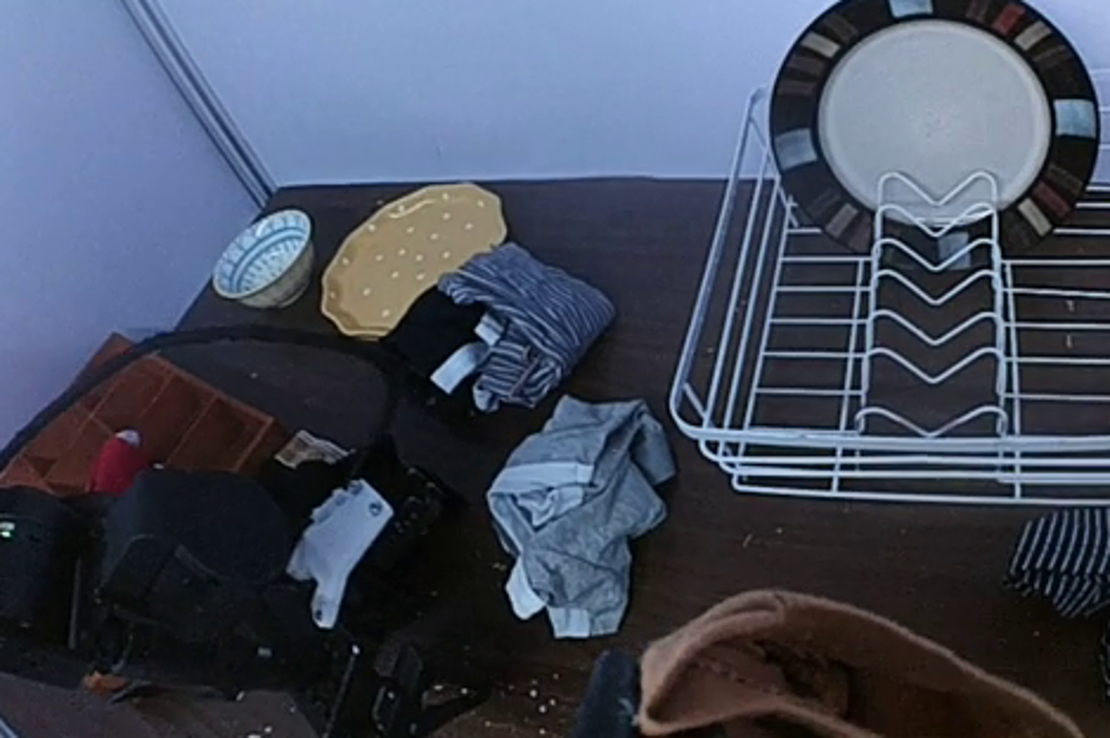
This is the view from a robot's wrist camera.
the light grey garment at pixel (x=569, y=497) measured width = 91 mm
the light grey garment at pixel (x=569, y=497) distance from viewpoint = 458 mm
